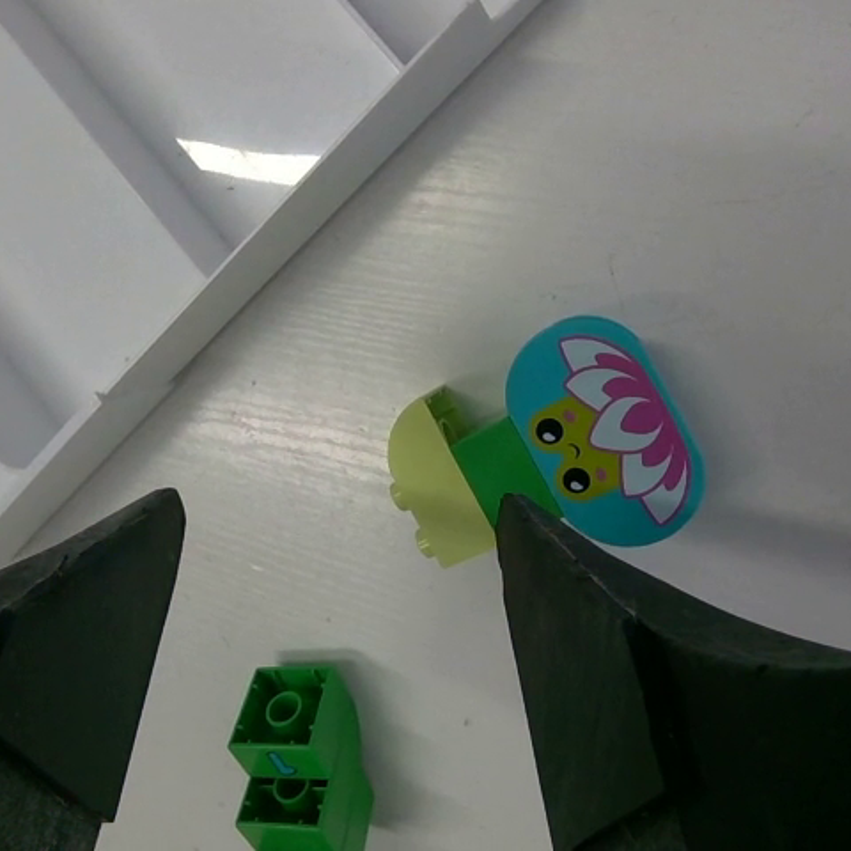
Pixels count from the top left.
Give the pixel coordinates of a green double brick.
(295, 756)
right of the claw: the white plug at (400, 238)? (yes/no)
Not in this picture.
